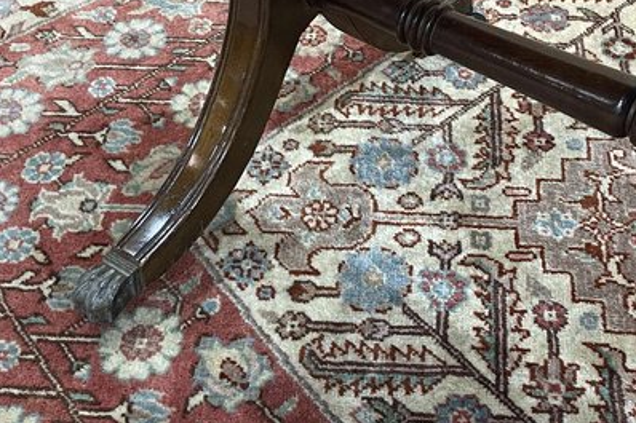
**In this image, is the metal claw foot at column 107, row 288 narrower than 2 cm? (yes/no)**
no

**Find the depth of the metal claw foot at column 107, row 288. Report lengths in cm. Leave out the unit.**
117

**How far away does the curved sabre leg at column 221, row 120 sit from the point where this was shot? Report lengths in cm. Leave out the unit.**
123

